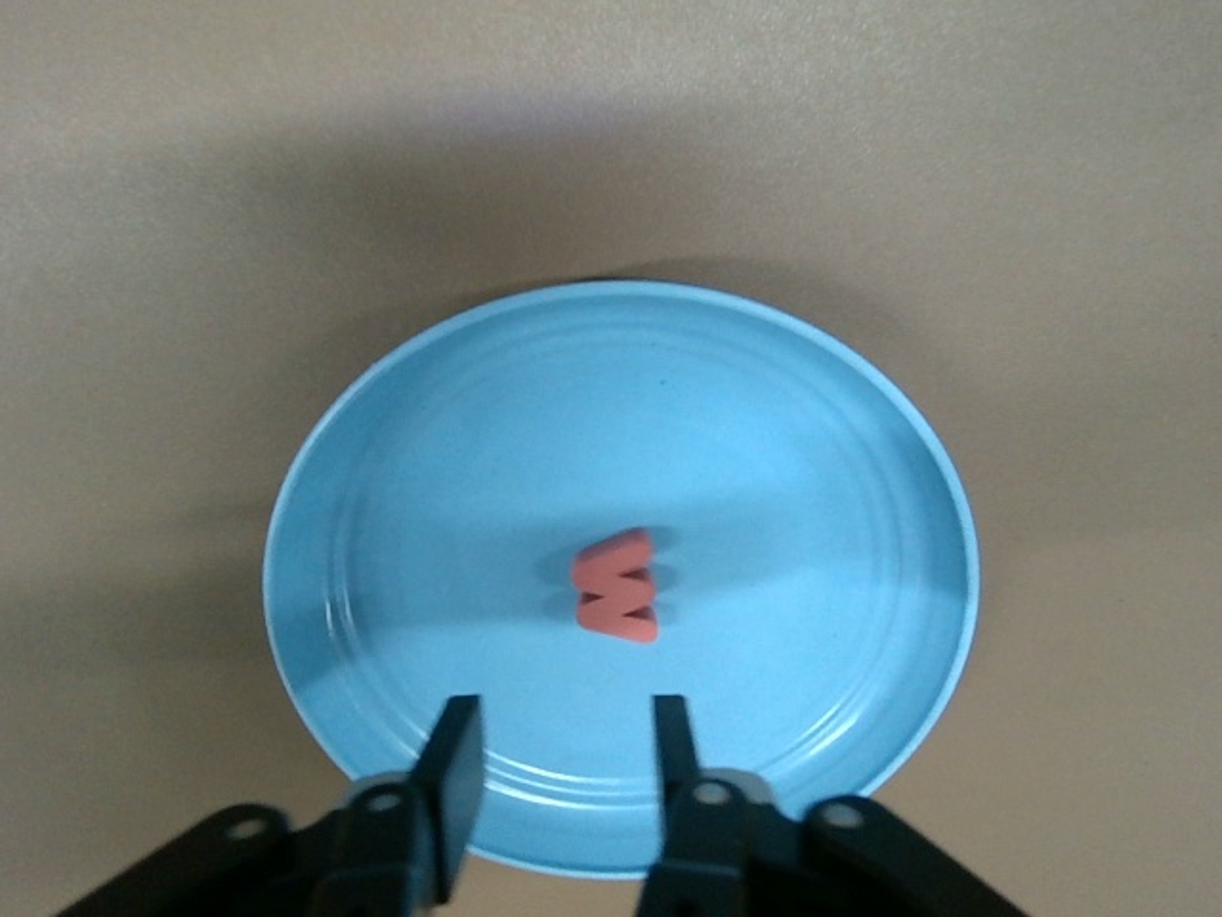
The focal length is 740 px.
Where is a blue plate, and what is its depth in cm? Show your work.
Pixel: (802, 497)
Endpoints: (286, 691), (945, 451)
Apparent size = √((945 - 286)² + (691 - 451)²) = 701 px
Actual size ≈ 19.1 cm
Distance from the camera = focal length × actual size / apparent size = 740 × 19.1 / 701 = 20.2 cm
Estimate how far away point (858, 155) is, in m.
0.179
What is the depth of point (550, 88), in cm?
17.2
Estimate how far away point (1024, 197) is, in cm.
18.2
